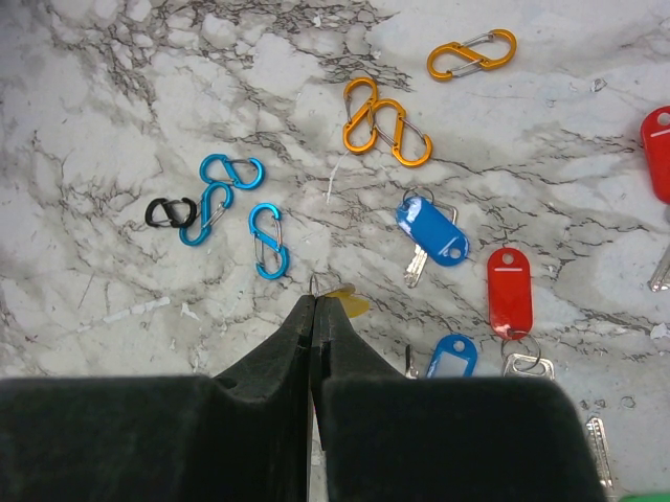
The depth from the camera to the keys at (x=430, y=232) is 23.4 centimetres.
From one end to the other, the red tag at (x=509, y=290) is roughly 4.9 centimetres.
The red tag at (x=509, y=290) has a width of 2.2 centimetres.
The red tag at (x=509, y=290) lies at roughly 21.7 centimetres from the camera.
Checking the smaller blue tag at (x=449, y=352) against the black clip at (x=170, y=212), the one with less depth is the smaller blue tag.
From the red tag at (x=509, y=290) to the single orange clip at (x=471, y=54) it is 14.1 centimetres.
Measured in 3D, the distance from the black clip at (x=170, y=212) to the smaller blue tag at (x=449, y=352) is 21.4 centimetres.
